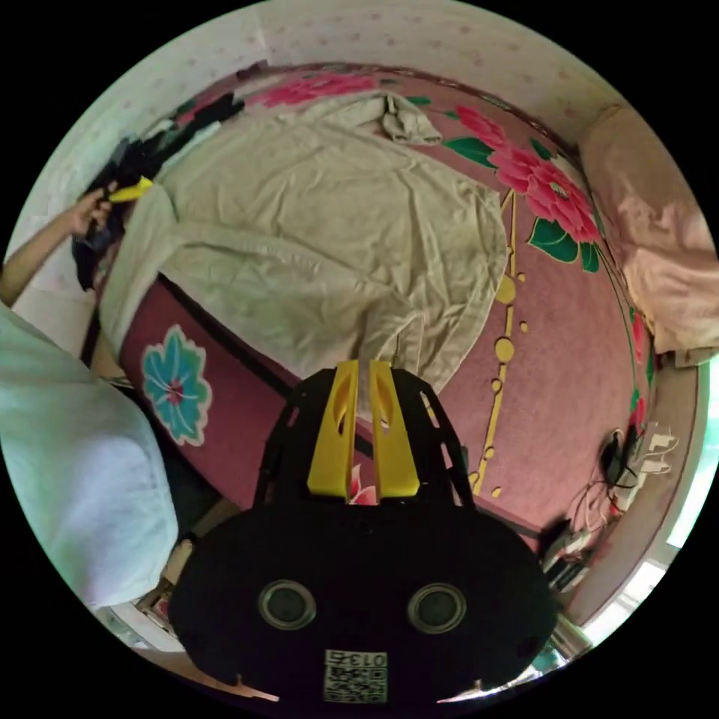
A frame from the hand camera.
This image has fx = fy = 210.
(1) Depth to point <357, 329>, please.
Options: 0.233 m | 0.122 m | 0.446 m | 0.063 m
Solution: 0.233 m
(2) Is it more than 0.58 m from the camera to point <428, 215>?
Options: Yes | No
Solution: No
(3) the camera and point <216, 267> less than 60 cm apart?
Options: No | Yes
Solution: Yes
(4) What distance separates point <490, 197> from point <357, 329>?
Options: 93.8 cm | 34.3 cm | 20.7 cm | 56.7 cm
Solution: 34.3 cm
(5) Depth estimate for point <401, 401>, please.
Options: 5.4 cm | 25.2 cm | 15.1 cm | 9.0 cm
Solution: 9.0 cm
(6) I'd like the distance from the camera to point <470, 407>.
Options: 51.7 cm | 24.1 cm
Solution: 24.1 cm
